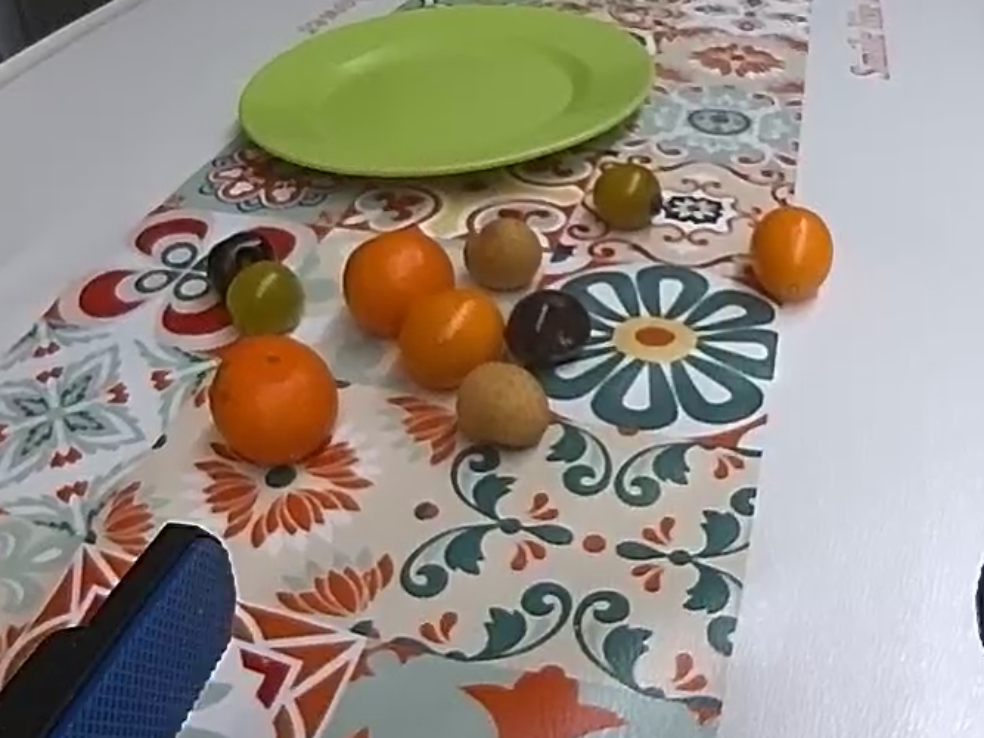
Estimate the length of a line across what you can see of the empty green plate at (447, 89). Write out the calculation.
True size ≈ 22.0 cm
Opposite edges: (238, 101), (654, 79)
Size in the image = √((654 − 238)² + (101 − 79)²) = 417 px
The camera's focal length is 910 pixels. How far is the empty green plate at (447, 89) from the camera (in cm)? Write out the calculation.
Depth = focal length × true size ÷ size in the image = 910 × 22.0 ÷ 417 = 48.0 cm
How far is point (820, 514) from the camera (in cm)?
25.5
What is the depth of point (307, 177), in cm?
41.9
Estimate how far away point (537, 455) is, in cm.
27.5
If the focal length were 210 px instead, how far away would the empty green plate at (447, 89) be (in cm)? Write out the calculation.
Depth = focal length × true size ÷ size in the image = 210 × 22.0 ÷ 417 = 11.1 cm
